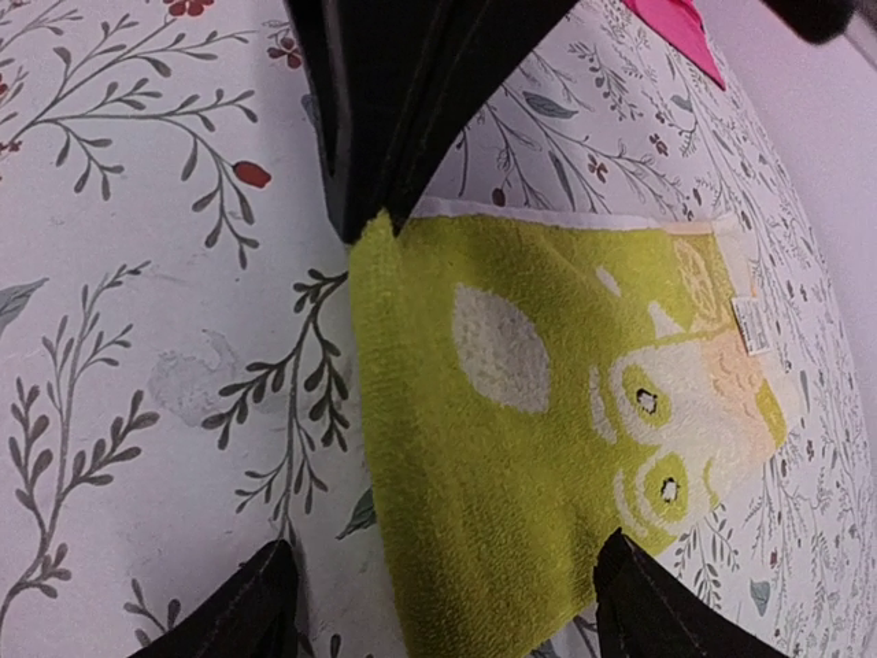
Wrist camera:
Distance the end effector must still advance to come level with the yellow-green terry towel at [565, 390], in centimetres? ~5.2 cm
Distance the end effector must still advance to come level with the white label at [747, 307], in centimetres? ~14.9 cm
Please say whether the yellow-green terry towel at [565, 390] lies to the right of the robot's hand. Yes
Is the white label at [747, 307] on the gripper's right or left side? Right
